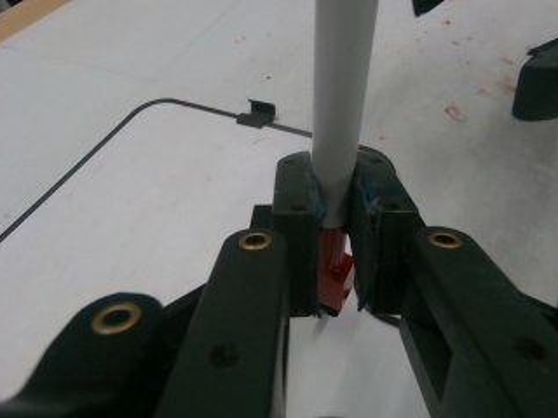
Comparing the point at (88, 276) with the point at (321, 188), the object at greater depth is the point at (88, 276).
The distance between the camera and the point at (499, 152) comes out to 0.19 meters.
The point at (269, 159) lies at roughly 0.20 meters from the camera.
The distance from the camera to the point at (421, 199) exceeds that to the point at (295, 403) by 0.05 meters.
